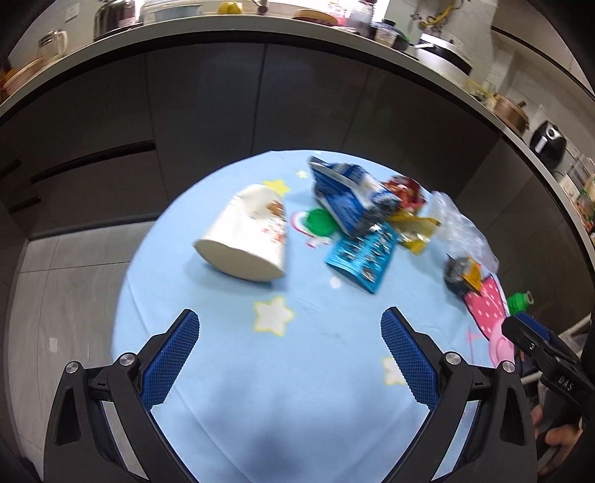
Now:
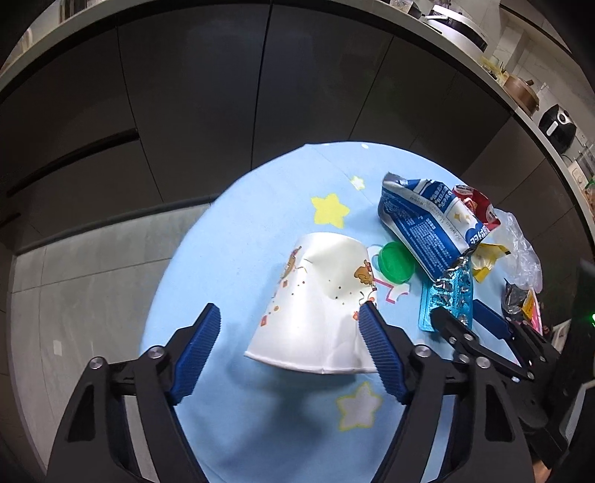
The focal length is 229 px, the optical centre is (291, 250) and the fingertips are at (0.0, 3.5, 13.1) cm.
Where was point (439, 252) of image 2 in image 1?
[351, 211]
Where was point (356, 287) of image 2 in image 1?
[267, 215]
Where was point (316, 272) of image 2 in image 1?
[242, 202]
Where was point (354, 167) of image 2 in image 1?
[302, 164]
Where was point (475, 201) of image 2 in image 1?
[412, 189]
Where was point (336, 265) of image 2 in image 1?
[255, 199]
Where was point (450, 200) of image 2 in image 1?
[363, 176]
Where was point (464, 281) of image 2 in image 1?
[381, 240]
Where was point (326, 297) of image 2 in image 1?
[246, 215]
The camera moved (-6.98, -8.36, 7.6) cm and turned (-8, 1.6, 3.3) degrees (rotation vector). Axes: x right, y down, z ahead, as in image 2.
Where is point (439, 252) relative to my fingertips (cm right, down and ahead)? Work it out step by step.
Match in image 1: (351, 211)
Lens distortion: too large to triangulate
Estimated depth ≈ 16.3 cm
Right of the camera ≈ 12.4 cm
Down from the camera ≈ 0.2 cm
Offset = (right, down, depth) − fingertips = (12.4, 0.2, 16.3) − (0.0, 3.5, 13.1) = (12.4, -3.3, 3.2) cm
Would closing now pinch that exact spot? no
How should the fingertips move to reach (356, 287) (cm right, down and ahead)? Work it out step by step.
Match in image 1: (267, 215)
Lens distortion: small
Without the rotation = (267, 215) rotated by (8, -1.6, -3.3) degrees = (257, 183)
Parallax in y = 183 − 287 = -104 px
Pixels from centre = 183 − 250 = -67 px
Depth = (focal length × move down − pixels from centre × move ahead) / parallax = (229 × (-8.36) − (-67) × 7.6) / (-104) = (-1914.44 − (-509.2)) / (-104) = -1405.24 / (-104) = 13.5 cm
Right of the camera = (x − centre x) × depth / focal length = (356 − 291) × 13.5 / 229 = 3.8 cm
Down from the camera = (y − centre y) × depth / focal length = (287 − 250) × 13.5 / 229 = 2.2 cm
Offset = (right, down, depth) − fingertips = (3.8, 2.2, 13.5) − (0.0, 3.5, 13.1) = (3.8, -1.3, 0.4) cm
Would closing now pinch that exact spot? maybe
